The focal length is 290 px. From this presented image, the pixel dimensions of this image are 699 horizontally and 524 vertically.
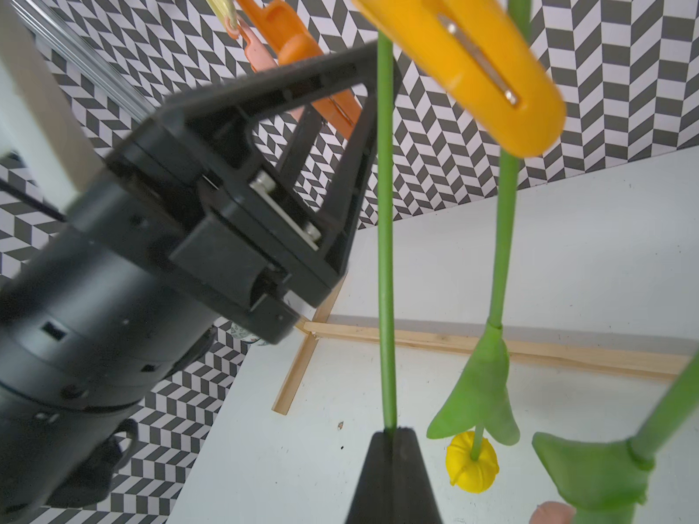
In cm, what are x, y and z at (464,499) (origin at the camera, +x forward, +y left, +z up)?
(26.9, -11.3, -21.8)

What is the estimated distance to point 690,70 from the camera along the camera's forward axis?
27.5cm

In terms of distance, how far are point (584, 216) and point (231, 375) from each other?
738 millimetres

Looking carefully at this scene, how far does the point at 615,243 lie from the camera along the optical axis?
313mm

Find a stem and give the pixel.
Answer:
[385,272]

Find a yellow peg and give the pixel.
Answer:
[479,77]

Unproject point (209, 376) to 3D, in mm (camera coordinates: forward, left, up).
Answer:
(671, 308, -240)

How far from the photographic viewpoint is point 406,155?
1.582ft

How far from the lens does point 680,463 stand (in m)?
0.20

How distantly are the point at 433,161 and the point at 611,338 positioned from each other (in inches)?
12.84

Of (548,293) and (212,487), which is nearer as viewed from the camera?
(548,293)

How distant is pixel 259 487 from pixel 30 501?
0.39m

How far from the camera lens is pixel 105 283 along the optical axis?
0.10 m

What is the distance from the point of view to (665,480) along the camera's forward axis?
19.9 centimetres

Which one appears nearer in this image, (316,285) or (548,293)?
(316,285)

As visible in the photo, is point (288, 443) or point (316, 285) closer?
point (316, 285)

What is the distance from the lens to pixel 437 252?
18.33 inches

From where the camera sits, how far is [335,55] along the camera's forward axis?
10.7 cm

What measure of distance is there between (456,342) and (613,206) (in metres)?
0.25
